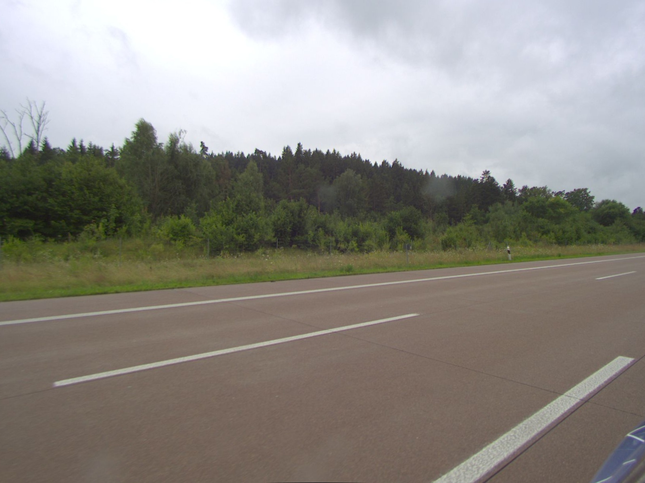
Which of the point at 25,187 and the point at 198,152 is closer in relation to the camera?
the point at 25,187

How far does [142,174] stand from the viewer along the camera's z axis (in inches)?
1753

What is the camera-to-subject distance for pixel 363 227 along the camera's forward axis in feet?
138

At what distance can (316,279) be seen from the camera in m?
14.2

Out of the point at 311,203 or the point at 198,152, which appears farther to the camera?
the point at 198,152

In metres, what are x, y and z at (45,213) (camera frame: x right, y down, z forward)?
(-22.48, -2.14, 32.19)

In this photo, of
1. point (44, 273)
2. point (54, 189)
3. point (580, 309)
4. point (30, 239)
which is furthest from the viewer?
point (54, 189)

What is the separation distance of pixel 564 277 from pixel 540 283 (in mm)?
3038

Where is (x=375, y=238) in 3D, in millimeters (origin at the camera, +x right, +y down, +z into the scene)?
(5473, -300, 41344)

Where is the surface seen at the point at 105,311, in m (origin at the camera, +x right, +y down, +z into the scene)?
(-4.22, 1.32, 7.77)

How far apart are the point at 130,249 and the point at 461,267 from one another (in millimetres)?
22488

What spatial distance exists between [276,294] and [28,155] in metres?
31.2

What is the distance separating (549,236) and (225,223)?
60.7 meters

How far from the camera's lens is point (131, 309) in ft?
26.4

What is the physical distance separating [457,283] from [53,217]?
103 feet

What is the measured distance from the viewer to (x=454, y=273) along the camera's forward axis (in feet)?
55.0

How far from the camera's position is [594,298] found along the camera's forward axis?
10098 mm

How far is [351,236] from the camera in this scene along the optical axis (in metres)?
39.6

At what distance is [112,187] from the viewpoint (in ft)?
106

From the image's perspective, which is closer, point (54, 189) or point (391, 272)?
point (391, 272)

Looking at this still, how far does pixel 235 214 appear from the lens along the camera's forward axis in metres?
34.5

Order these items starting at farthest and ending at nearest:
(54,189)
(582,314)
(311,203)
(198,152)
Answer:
1. (198,152)
2. (311,203)
3. (54,189)
4. (582,314)

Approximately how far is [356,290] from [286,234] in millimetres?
25712
